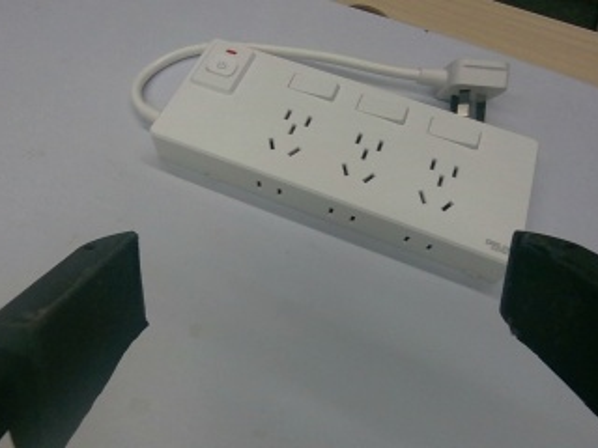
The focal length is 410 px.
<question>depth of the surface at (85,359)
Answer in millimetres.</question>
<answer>71 millimetres.</answer>
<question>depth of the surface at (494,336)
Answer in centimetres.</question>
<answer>21.5 centimetres.</answer>
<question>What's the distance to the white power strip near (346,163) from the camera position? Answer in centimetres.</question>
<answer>22.8 centimetres.</answer>
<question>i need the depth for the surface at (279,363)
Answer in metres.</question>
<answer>0.202 metres.</answer>
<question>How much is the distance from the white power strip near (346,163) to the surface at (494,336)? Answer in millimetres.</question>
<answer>120 millimetres.</answer>
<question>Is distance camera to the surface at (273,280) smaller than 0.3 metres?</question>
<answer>Yes.</answer>
